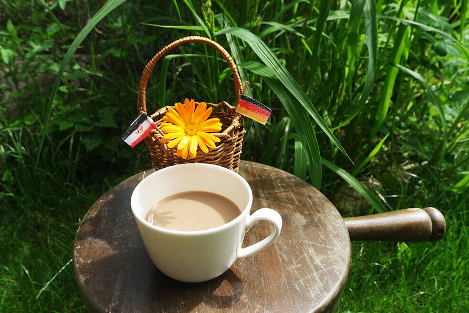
the cup rim camera range - 15.7 in
the white cup or the green leaf at [283, 78] in front - the white cup
the surface at [128, 253] observed depth - 18.5 in
distance from camera to the surface at [304, 210] - 20.7 in
